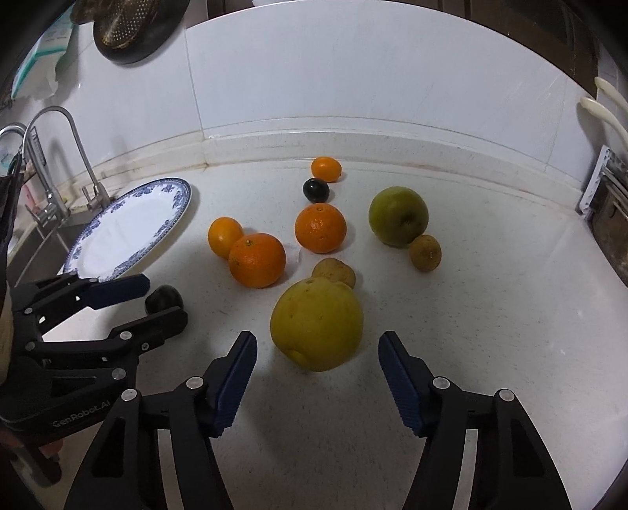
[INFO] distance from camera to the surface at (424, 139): 10.8 inches
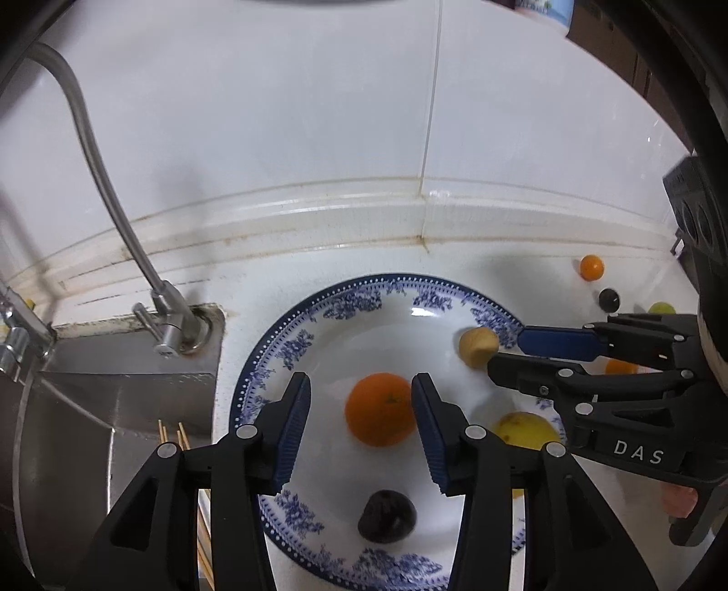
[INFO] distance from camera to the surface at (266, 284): 9.1 inches
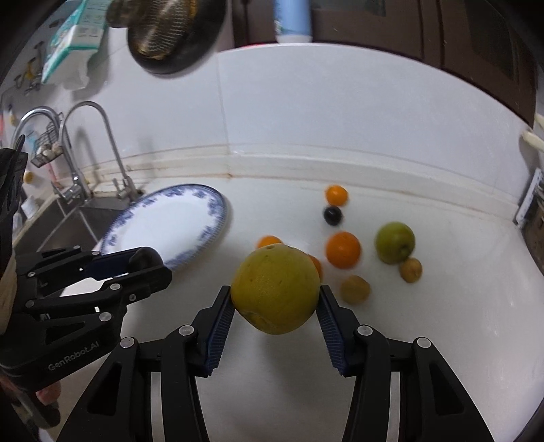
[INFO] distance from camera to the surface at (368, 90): 9.6 inches
